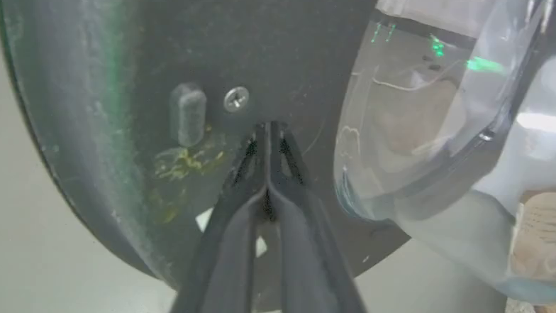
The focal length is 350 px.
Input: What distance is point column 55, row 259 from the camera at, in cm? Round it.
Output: 57 centimetres
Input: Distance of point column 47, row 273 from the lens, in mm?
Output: 562 millimetres
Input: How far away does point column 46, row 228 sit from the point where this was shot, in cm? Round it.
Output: 58 centimetres
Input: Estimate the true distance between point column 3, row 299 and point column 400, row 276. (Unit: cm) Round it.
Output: 61 centimetres
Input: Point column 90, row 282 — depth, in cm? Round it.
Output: 55 centimetres
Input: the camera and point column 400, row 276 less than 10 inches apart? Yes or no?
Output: no
